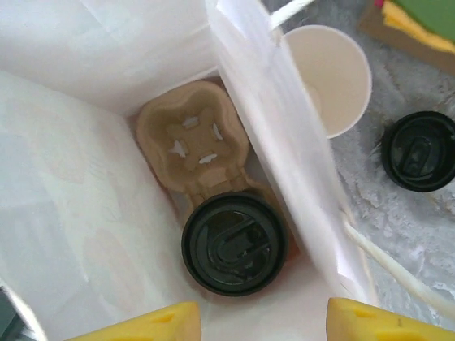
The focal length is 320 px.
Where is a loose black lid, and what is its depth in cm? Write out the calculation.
Location: (422, 151)
Edge pixels: (401, 118), (445, 185)
Size in the image = √((445 - 401)² + (185 - 118)²) = 80 px
Physical size ≈ 9.1 cm
Depth = focal length · physical size / size in the image = 320 · 9.1 / 80 = 36.4 cm
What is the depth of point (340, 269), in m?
0.167
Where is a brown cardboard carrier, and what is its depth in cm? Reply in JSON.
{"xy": [188, 138], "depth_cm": 36.5}
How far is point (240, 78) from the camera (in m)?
0.217
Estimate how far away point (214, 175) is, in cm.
33.2
